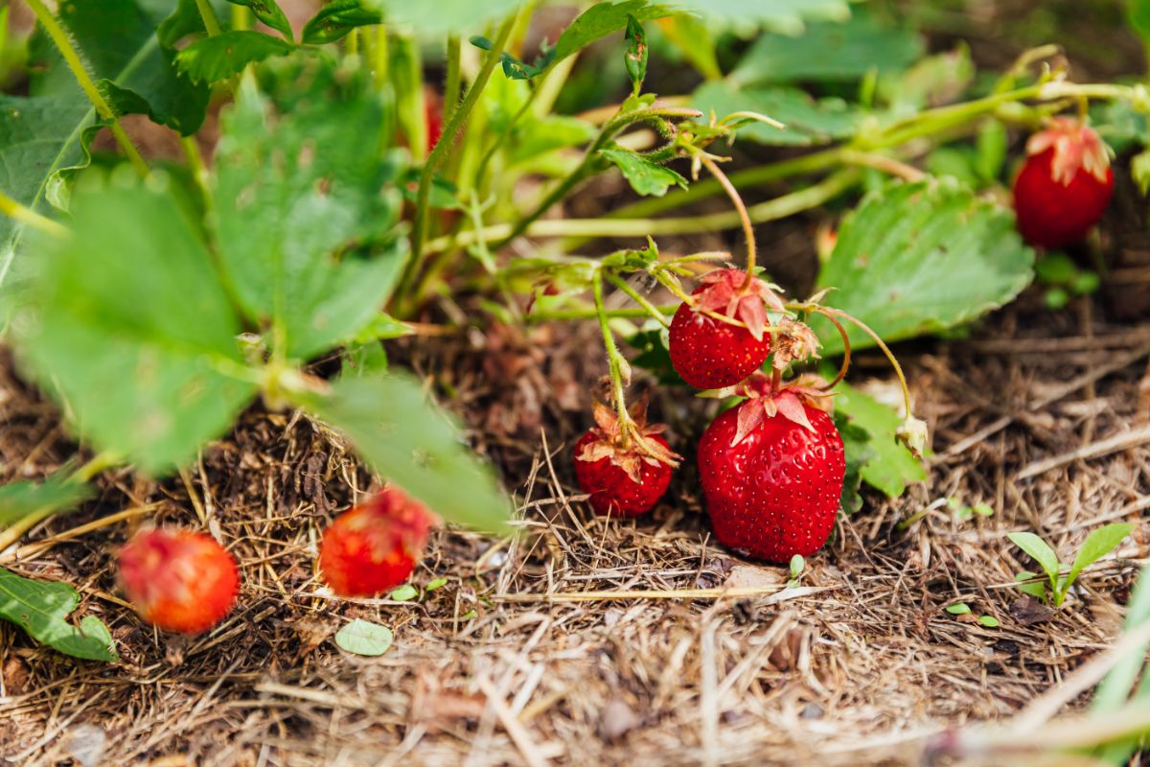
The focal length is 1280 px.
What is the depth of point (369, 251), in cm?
22.5
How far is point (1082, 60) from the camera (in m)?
0.40
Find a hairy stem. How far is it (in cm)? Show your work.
Pixel: (445, 150)
Endpoints: (402, 292), (512, 16)
Size in pixels = √((512 - 402)² + (292 - 16)²) = 297 px
True size ≈ 6.3 cm
Distance = focal length · true size / size in pixels = 1280 · 6.3 / 297 = 27.2 cm
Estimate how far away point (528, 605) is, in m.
0.26
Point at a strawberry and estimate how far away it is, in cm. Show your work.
Pixel: (771, 474)
Endpoints: (771, 561), (776, 393)
Size in pixels = √((776 - 771)² + (561 - 393)²) = 168 px
True size ≈ 3.5 cm
Distance = focal length · true size / size in pixels = 1280 · 3.5 / 168 = 26.7 cm
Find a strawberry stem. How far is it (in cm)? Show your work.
Pixel: (611, 360)
Endpoints: (596, 272), (628, 443)
Size in pixels = √((628 - 596)² + (443 - 272)²) = 174 px
True size ≈ 3.6 cm
Distance = focal length · true size / size in pixels = 1280 · 3.6 / 174 = 26.5 cm
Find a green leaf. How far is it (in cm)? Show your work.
Pixel: (134, 326)
Endpoints: (93, 178), (173, 466)
Size in pixels = √((173 - 93)² + (466 - 178)²) = 299 px
True size ≈ 4.7 cm
Distance = focal length · true size / size in pixels = 1280 · 4.7 / 299 = 20.1 cm
